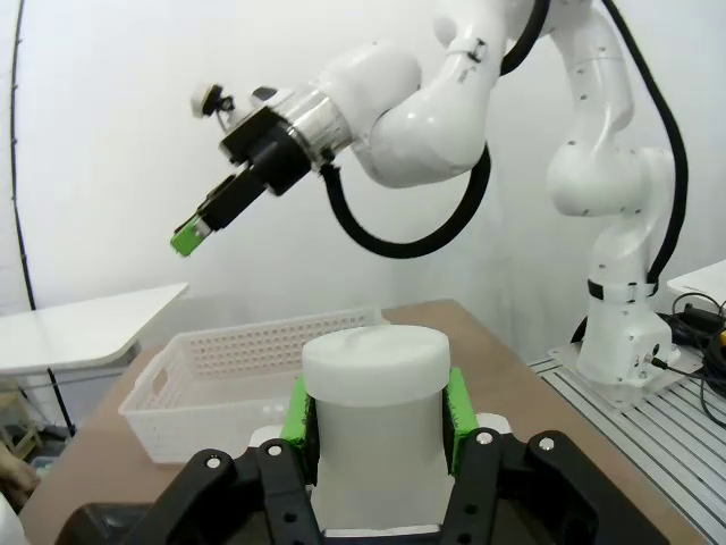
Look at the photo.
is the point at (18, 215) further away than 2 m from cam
no
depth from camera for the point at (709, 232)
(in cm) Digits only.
135.9
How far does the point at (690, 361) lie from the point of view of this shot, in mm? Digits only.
583
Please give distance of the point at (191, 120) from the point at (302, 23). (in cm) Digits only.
46.6
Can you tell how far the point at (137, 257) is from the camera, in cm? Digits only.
126.2
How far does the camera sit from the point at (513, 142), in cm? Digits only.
125.4
